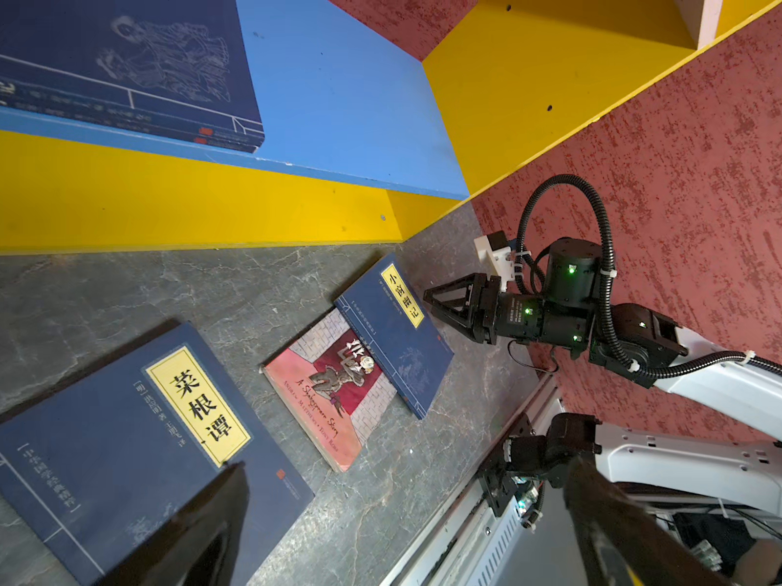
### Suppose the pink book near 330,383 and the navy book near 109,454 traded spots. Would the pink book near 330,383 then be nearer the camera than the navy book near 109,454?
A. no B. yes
B

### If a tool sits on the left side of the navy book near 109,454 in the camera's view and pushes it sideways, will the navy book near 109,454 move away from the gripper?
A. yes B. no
B

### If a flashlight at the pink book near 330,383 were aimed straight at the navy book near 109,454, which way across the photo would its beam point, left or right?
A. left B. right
A

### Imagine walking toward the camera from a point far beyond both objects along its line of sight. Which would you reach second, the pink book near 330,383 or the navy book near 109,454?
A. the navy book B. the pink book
A

